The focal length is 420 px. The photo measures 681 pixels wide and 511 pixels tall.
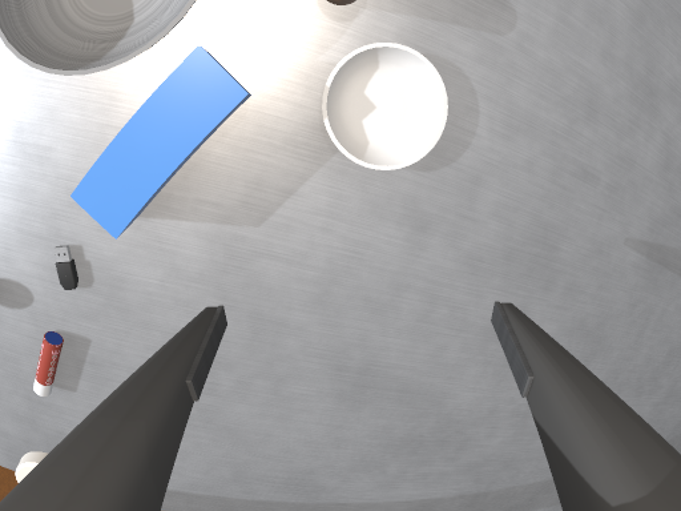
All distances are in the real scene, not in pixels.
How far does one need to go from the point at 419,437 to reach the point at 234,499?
0.707 feet

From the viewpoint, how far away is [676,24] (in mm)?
294

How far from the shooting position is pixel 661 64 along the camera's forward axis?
1.011 feet

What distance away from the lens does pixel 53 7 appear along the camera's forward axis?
8.26 inches

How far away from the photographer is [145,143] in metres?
0.223

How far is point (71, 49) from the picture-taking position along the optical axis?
215 millimetres

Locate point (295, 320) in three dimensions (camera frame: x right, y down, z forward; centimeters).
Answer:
(-3.6, 5.2, 33.7)

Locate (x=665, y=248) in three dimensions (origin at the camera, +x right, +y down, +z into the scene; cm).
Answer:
(37.3, -1.0, 38.8)

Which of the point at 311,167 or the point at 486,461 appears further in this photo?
the point at 486,461

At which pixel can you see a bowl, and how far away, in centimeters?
[385,105], 28.5 centimeters

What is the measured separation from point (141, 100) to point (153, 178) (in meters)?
0.072

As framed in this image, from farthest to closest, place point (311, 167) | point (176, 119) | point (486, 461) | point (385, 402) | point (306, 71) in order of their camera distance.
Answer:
point (486, 461) → point (385, 402) → point (311, 167) → point (306, 71) → point (176, 119)

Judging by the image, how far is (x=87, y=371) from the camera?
32.2cm

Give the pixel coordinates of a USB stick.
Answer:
(65, 268)

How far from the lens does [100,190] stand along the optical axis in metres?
0.227

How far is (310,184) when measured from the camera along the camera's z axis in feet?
0.986

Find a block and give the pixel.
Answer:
[158,141]

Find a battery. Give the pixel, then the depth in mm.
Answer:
(48,363), 294 mm

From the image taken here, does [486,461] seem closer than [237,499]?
No

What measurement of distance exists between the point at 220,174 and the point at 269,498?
0.347 metres

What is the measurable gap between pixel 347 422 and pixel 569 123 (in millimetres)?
341
